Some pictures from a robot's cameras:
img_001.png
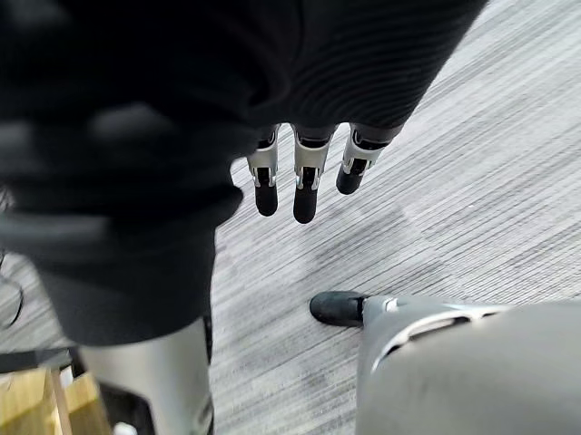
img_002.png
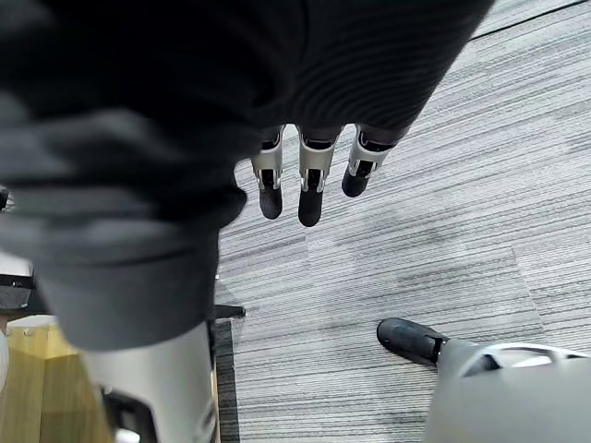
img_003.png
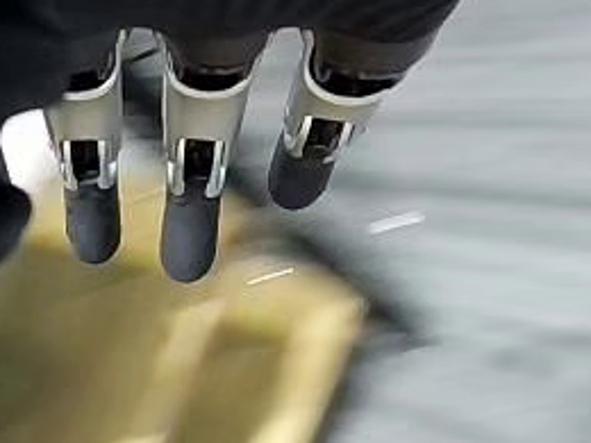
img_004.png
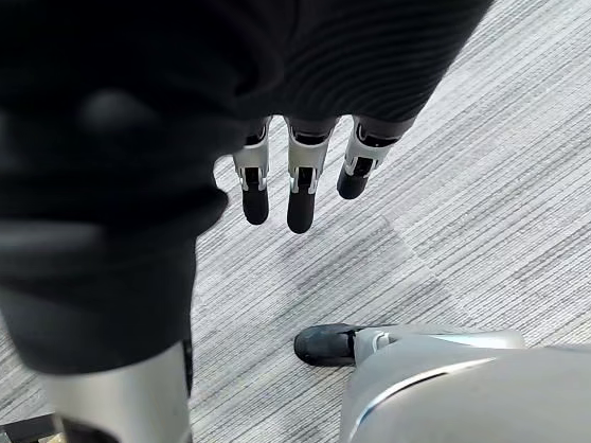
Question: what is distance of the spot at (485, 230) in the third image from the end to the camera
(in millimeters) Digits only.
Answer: 523

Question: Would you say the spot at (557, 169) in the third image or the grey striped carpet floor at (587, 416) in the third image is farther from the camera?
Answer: spot at (557, 169) in the third image

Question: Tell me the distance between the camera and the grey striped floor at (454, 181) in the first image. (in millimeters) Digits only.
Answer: 531

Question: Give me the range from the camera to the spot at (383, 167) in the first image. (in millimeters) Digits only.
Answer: 584

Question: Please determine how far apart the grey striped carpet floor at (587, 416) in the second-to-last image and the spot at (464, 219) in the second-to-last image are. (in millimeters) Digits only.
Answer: 205

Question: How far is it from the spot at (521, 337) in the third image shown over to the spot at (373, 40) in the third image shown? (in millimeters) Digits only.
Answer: 576

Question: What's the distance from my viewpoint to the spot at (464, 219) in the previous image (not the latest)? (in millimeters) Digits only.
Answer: 701

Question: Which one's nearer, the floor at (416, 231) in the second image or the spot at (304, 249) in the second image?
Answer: floor at (416, 231) in the second image

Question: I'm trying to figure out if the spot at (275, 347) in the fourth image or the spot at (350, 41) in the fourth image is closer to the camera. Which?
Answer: spot at (350, 41) in the fourth image

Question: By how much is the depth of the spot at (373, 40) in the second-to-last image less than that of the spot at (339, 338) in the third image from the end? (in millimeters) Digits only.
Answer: 481

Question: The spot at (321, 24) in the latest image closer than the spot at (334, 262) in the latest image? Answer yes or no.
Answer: Yes

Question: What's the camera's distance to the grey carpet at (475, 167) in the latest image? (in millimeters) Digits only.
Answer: 564

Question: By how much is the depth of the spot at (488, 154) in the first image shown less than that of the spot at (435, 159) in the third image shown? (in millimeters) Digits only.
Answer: 219

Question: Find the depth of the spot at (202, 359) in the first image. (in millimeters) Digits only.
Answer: 71

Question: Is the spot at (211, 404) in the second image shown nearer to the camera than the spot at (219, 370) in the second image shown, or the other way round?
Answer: spot at (211, 404) in the second image shown

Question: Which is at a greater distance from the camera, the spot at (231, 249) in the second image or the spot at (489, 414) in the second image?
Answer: spot at (231, 249) in the second image

